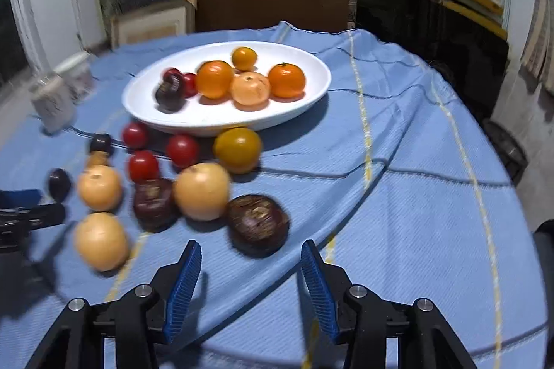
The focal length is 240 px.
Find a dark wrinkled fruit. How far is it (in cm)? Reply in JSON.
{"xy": [258, 219], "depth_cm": 14.4}
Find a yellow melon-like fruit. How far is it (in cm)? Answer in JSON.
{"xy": [101, 240], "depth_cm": 13.0}
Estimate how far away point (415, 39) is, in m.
1.940
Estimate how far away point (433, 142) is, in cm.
20.6
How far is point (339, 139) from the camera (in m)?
0.219
